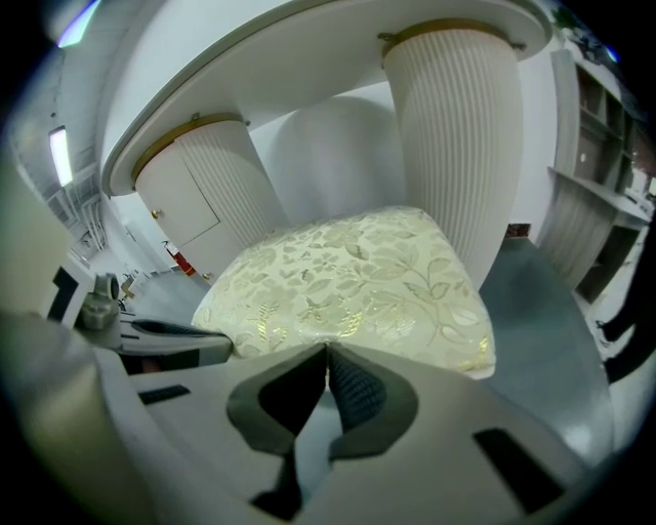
Along the camera's viewing axis, the cushion at (360, 286) is 13 centimetres out.
Pixel (271, 198) appears at a camera distance of 44 centimetres.
Between pixel (271, 198) and the cushion at (360, 286), the distance is 43 centimetres.
Pixel (334, 297) and pixel (274, 298) sit about 6 centimetres from each other.
Judging by eye, pixel (196, 295) is 120 centimetres from the camera.
Pixel (424, 197) has a depth from the camera of 27 centimetres.
Taking pixel (274, 298) as the reference, pixel (206, 162) is farther away by 11 centimetres.
The estimated depth of pixel (420, 305) from the camera is 11 centimetres.
